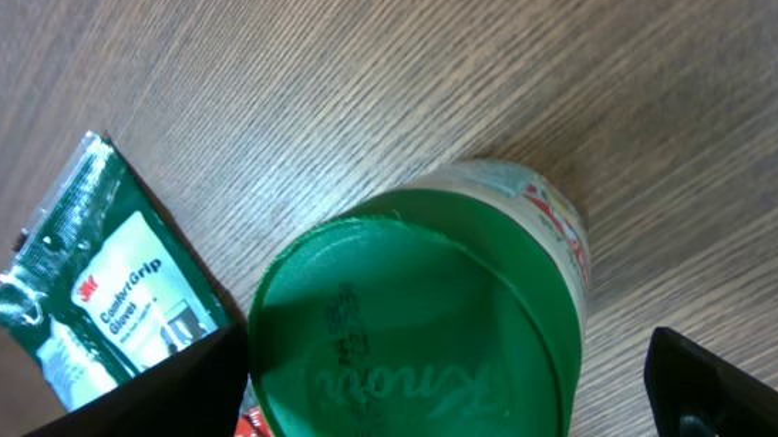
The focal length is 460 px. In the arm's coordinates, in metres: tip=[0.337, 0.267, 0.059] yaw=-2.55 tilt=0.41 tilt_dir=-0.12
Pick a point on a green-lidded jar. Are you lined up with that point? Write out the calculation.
Green-lidded jar: at (425, 323)
Where the gripper would land: (446, 349)
Offset right in the image ~ 0.001 m
Offset up in the image ~ 0.012 m
Image right, in the arm's axes = (cos(yaw), sin(yaw)) = (cos(-2.55), sin(-2.55)) = (-0.830, -0.558)
Image up, in the arm's axes = (-sin(yaw), cos(yaw)) = (0.558, -0.830)
Move = offset right * image right + offset up * image up = 0.001 * (-0.830, -0.558) + 0.012 * (0.558, -0.830) = (0.006, -0.011) m
New position = tip + move = (0.337, 0.267) + (0.006, -0.011) = (0.343, 0.256) m
Distance to move = sqrt(0.006**2 + (-0.011)**2) = 0.013 m
Lined up (within 0.02 m)? 0.013 < 0.02, so yes
